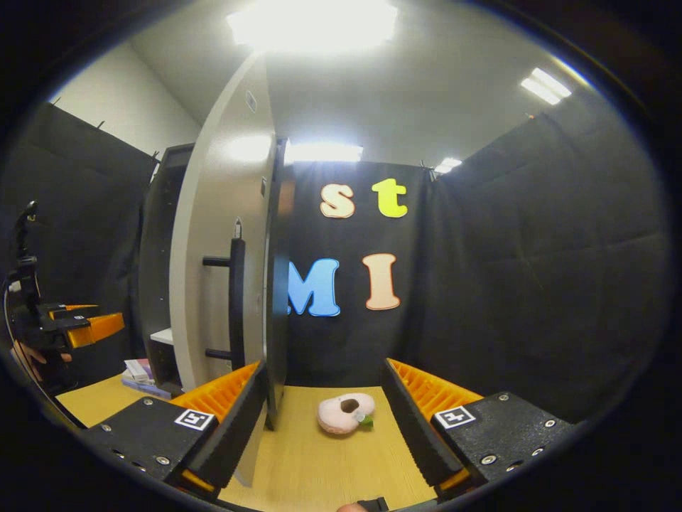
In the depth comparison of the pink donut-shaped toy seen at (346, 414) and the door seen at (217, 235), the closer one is the door.
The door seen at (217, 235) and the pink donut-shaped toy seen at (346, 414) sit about 25.9 inches from each other.
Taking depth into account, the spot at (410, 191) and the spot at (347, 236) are 18.2 inches apart.
